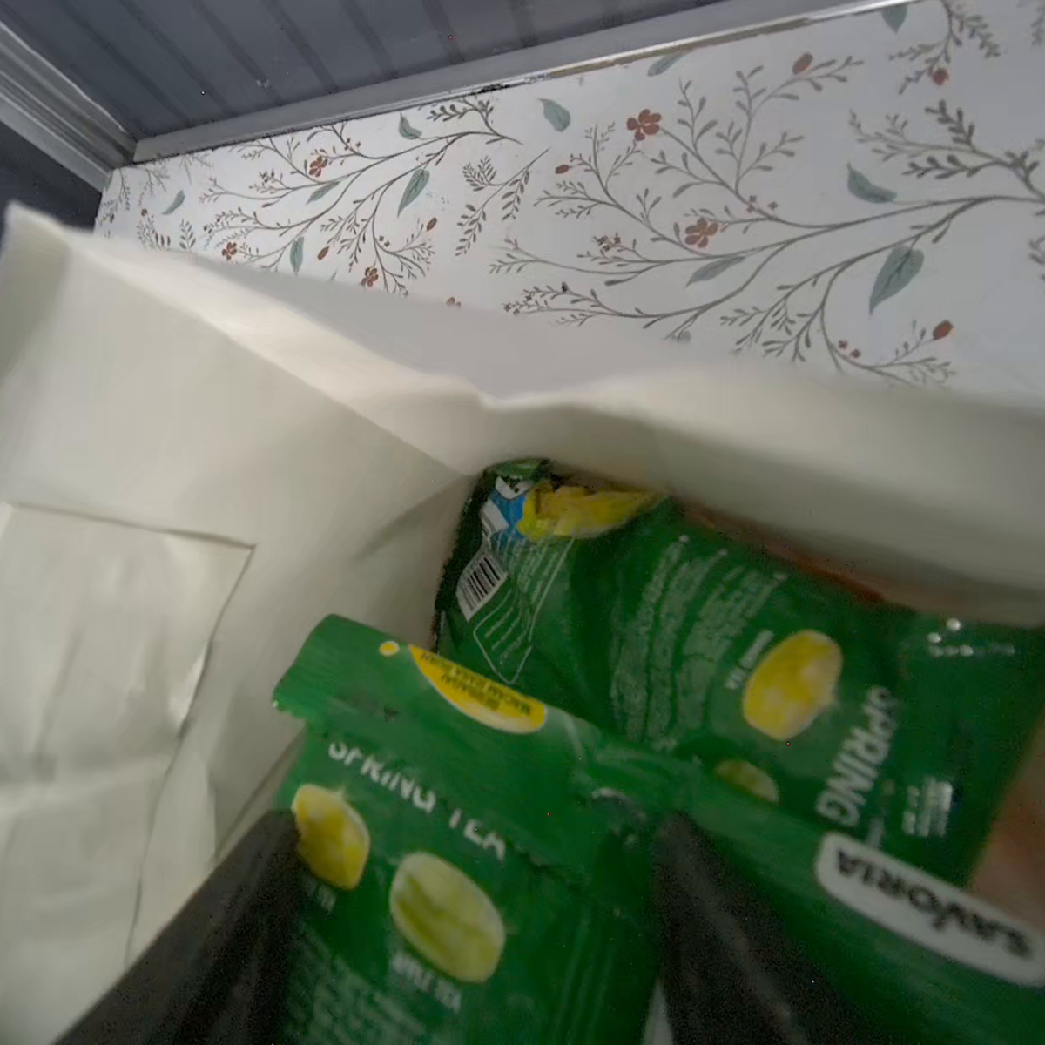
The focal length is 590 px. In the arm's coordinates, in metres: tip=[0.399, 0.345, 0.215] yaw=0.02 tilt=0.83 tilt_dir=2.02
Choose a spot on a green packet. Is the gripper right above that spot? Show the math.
Green packet: at (648, 603)
Spot straight below the gripper: (469, 844)
Offset right in the image ≈ 0.026 m
Offset up in the image ≈ 0.038 m
Image right, in the arm's axes = (cos(yaw), sin(yaw)) = (cos(0.02), sin(0.02)) = (1.000, 0.020)
Image up, in the arm's axes = (-sin(yaw), cos(yaw)) = (-0.020, 1.000)
Move = offset right × image right + offset up × image up = 0.026 × (1.000, 0.020) + 0.038 × (-0.020, 1.000) = (0.025, 0.039) m
Goal = tip + move = (0.399, 0.345) + (0.025, 0.039) = (0.424, 0.384) m
Distance to move = √(0.025² + 0.039²) = 0.046 m
Lined up (within 0.02 m)? 0.046 ≥ 0.02, so no
